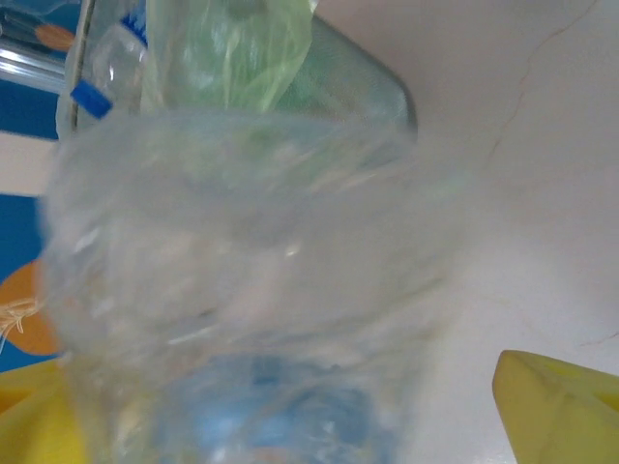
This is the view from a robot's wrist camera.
> Advance the TCP 10 centimetres along its approach direction: would it remain short of the blue label located at (133, 21)? Write 1 for yes and 0 for no.
1
> In the end effector's frame, what is the left/right and up/down move toward the blue label located at (133, 21)? Use cm.
You'd go 14.8 centimetres left and 8.8 centimetres up.
